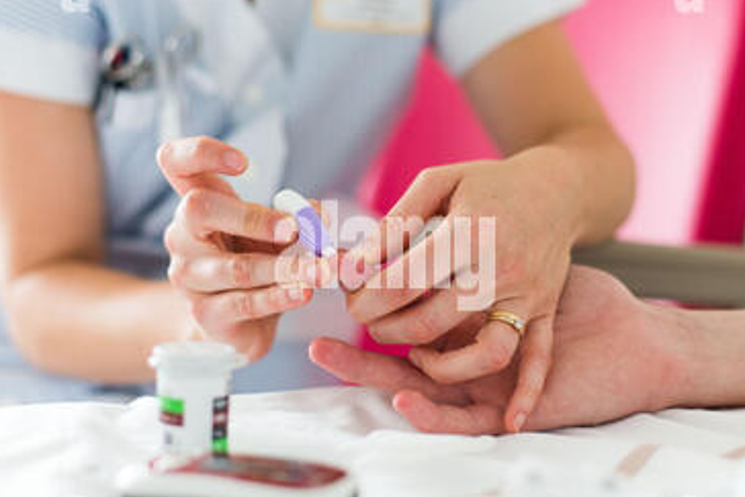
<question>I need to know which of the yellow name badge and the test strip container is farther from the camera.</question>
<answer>The yellow name badge</answer>
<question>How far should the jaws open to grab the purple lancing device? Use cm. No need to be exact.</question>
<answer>Approx. 1 centimeter</answer>
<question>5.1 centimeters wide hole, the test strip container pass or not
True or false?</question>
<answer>True</answer>
